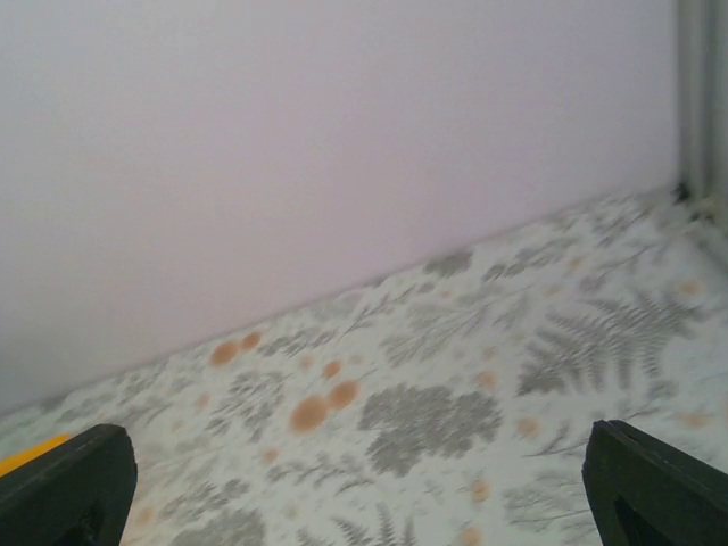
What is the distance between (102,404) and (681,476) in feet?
2.343

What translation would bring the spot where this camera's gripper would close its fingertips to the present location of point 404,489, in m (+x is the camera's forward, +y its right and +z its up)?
(0.293, 0.032, -0.138)

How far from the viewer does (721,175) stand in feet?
1.529

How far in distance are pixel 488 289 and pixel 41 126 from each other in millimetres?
459

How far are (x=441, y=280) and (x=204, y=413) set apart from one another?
1.008 ft

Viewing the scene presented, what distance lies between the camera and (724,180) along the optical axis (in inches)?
18.31

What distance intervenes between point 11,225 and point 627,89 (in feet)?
2.098

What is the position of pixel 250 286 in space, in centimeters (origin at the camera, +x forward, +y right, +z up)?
(58.9, -13.7, -1.6)

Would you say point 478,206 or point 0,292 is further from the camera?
point 0,292

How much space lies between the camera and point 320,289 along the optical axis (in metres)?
0.596

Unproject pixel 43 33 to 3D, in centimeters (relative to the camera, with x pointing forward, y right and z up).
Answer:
(39.7, -26.6, 19.9)

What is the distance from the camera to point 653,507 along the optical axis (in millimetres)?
76

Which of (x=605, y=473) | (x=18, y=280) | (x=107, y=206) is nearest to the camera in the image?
(x=605, y=473)

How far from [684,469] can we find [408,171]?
44.6 centimetres

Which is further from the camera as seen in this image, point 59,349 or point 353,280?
point 59,349

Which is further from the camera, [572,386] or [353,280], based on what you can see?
[353,280]

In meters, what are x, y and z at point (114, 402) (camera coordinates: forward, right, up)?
(0.640, -0.334, -0.172)

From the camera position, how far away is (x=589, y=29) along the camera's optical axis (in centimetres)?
41.7

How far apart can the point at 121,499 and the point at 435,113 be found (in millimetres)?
430

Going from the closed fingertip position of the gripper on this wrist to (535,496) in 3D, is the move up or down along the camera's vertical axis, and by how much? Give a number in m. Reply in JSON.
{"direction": "down", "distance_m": 0.123}

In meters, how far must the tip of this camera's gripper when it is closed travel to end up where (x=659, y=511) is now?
0.050

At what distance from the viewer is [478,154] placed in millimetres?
489

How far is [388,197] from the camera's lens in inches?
20.35

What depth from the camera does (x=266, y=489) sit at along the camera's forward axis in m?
0.442

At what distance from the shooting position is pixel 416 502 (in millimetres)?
377

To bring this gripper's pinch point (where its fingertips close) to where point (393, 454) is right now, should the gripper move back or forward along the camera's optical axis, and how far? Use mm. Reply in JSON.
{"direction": "forward", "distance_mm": 320}

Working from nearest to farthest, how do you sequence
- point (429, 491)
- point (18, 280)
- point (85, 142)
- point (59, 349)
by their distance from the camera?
point (429, 491)
point (85, 142)
point (18, 280)
point (59, 349)
